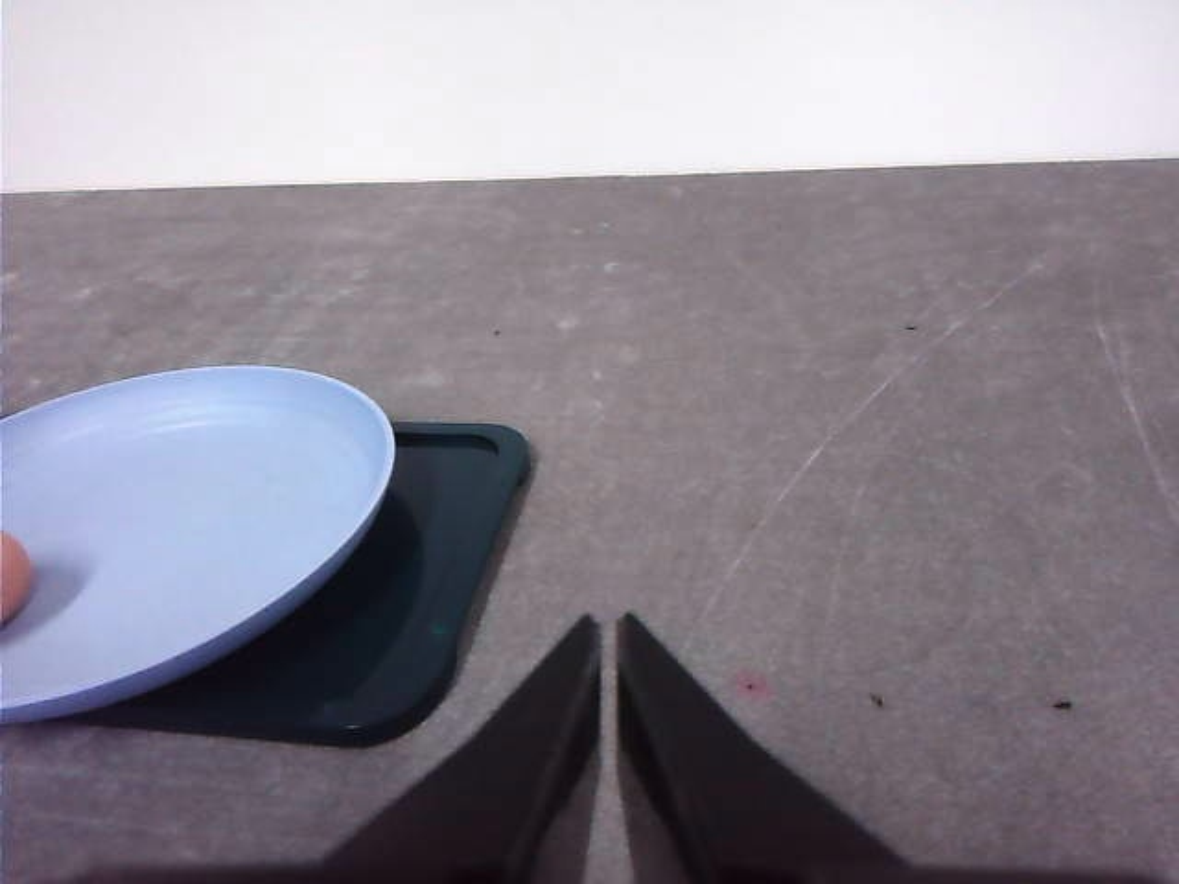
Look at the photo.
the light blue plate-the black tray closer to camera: black tray
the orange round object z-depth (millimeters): 276
